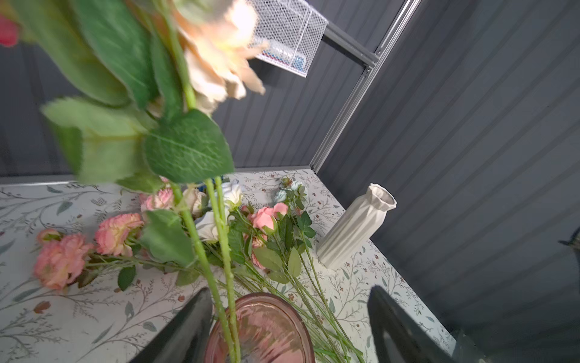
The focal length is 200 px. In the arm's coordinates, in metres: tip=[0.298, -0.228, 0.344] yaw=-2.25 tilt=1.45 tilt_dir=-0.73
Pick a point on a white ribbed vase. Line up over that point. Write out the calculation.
White ribbed vase: pixel (356, 226)
Going straight down, the gripper lands: below the image
Gap right in the image: about 0.248 m
Gap up in the image: about 0.289 m
Image right, in the arm's axes = (cos(yaw), sin(yaw)) = (cos(-2.25), sin(-2.25)) = (-0.628, -0.778)
Image up, in the arm's axes = (-sin(yaw), cos(yaw)) = (0.778, -0.628)
Move = gap right * image right + gap up * image up = 0.248 * (-0.628, -0.778) + 0.289 * (0.778, -0.628) = (0.069, -0.374) m
Target = tip + move = (0.298, -0.228) + (0.069, -0.374) = (0.367, -0.602) m
Length of the move = sqrt(0.069^2 + (-0.374)^2) = 0.380 m
Lined up before moving (within 0.02 m)? 0.380 >= 0.02, so no
